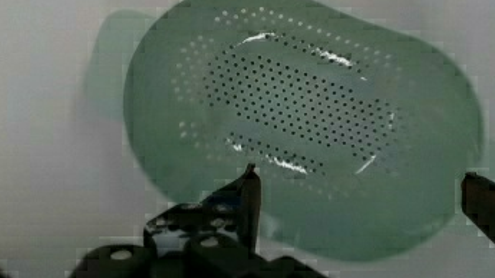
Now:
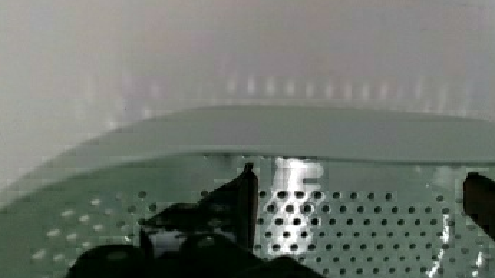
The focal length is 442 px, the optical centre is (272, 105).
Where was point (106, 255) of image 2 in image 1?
on the gripper
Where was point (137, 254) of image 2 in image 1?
on the gripper
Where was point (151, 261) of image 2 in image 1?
on the gripper
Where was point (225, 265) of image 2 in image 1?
on the gripper
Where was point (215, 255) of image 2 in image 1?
on the gripper
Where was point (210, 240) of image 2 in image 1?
on the gripper
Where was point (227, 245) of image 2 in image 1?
on the gripper
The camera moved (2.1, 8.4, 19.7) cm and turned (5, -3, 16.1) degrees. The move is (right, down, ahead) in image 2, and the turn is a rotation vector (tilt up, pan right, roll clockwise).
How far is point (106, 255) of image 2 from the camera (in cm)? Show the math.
Same point in image 1: it moves with the camera, so can't triangulate
Estimated depth ≈ 9.7 cm
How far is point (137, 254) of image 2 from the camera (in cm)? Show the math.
Same point in image 1: it moves with the camera, so can't triangulate
Estimated depth ≈ 9.8 cm
